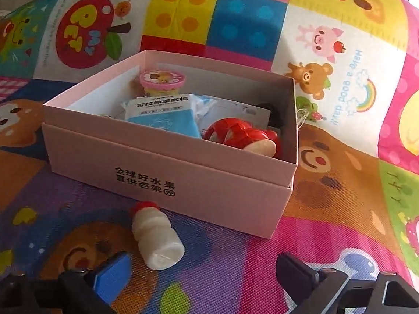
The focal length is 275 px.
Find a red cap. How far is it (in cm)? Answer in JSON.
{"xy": [143, 206], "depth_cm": 18.9}
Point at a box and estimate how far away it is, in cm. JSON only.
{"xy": [170, 177], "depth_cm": 19.0}
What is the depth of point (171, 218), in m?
0.210
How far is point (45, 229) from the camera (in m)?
0.184
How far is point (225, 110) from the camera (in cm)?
28.0
